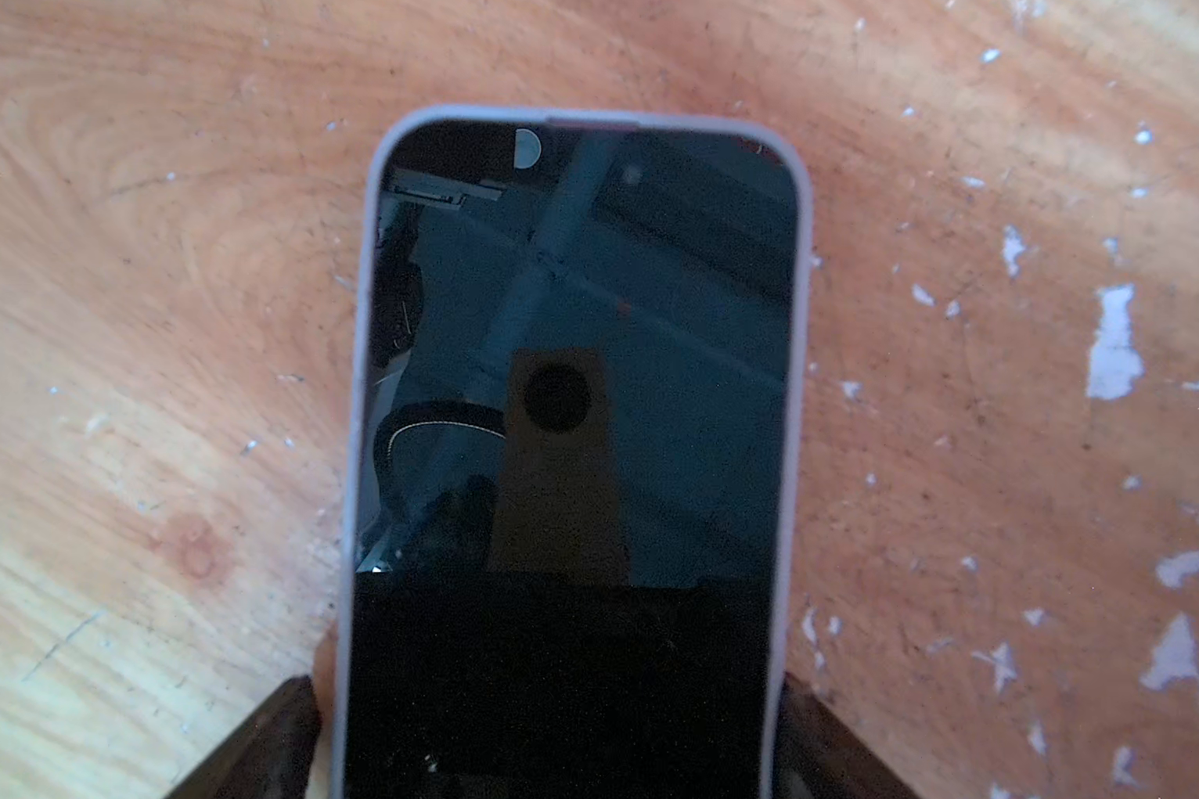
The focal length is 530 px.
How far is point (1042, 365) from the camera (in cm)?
9.7
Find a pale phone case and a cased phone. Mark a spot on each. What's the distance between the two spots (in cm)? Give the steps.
Pale phone case: at (361, 354), depth: about 9.0 cm
Cased phone: at (560, 475), depth: about 9.0 cm
Gap in the image plane: about 3.9 cm
Depth gap = 9.0 - 9.0 = 0.0 cm
Total distance = sqrt(gap in the image plane^2 + depth gap^2) = sqrt(3.9^2 + 0.0^2) = 3.9 cm
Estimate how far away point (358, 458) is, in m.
0.090
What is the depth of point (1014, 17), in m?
0.097
